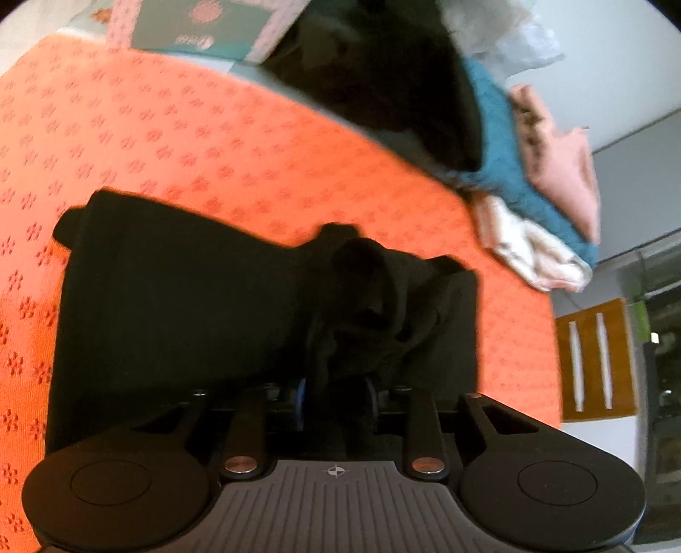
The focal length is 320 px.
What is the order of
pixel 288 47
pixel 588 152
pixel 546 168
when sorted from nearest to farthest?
1. pixel 288 47
2. pixel 546 168
3. pixel 588 152

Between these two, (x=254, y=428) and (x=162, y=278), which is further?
(x=162, y=278)

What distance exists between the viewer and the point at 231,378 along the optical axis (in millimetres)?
136

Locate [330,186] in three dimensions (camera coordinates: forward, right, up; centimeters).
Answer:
(24.4, -0.4, 8.8)

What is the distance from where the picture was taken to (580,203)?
0.326 meters

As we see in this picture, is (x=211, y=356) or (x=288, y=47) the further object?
(x=288, y=47)

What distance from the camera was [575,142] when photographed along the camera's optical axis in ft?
1.149

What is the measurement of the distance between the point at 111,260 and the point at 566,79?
131.4cm

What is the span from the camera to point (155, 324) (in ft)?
0.393

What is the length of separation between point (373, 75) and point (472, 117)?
98mm

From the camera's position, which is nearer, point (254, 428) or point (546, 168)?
point (254, 428)

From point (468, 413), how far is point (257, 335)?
10.1 cm

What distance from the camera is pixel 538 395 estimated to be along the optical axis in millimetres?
370

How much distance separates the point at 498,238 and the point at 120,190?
0.365 meters

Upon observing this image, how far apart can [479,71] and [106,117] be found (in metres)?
0.467

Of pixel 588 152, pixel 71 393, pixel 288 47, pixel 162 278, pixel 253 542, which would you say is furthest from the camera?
pixel 588 152

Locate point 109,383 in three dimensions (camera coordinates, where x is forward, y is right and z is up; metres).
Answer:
(0.101, -0.090, -0.034)

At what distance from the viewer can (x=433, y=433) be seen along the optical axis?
0.244 ft

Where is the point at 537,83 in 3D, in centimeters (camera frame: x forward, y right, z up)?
(76.2, 70.7, 74.9)

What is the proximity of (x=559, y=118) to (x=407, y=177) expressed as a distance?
1140 millimetres

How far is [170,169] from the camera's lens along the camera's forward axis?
16.9cm

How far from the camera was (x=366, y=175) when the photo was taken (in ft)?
0.900

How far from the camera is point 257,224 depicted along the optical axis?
7.74 inches
